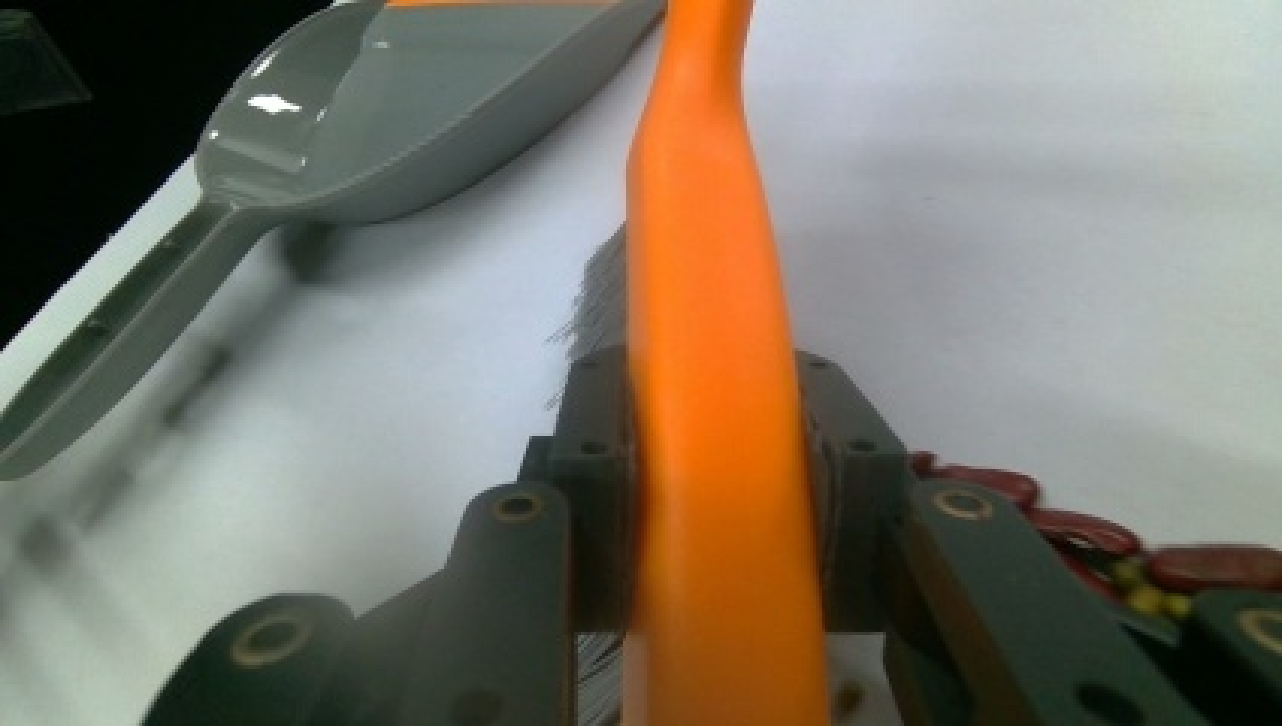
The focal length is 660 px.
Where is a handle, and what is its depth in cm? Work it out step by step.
Position in the image: (119, 340)
Opposite edges: (95, 311), (153, 365)
Span in the image = √((153 - 95)² + (365 - 311)²) = 79 px
True span ≈ 2.5 cm
Depth = focal length · true span / span in the image = 660 · 2.5 / 79 = 20.9 cm
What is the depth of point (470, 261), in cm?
20.7
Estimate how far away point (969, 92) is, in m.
0.160
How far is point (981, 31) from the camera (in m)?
0.168
